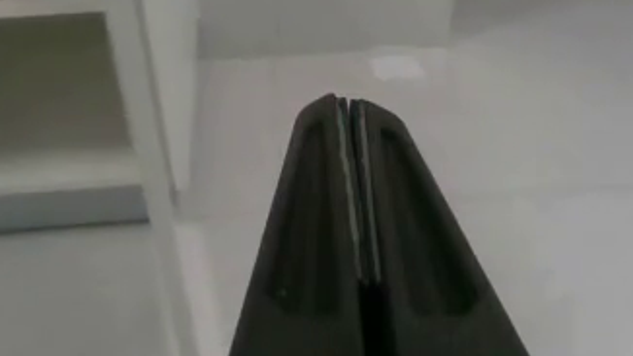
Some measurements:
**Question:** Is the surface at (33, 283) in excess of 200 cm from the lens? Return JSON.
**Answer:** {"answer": false}

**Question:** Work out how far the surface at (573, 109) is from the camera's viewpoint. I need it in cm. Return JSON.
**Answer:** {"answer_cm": 124.5}

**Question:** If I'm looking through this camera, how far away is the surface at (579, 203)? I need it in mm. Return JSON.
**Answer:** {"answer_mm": 1057}

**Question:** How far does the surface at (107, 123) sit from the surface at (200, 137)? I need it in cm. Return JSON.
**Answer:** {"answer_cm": 21.3}

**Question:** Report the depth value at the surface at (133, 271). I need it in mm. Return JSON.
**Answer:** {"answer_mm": 970}

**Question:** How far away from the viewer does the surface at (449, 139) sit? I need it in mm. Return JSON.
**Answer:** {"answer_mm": 1188}

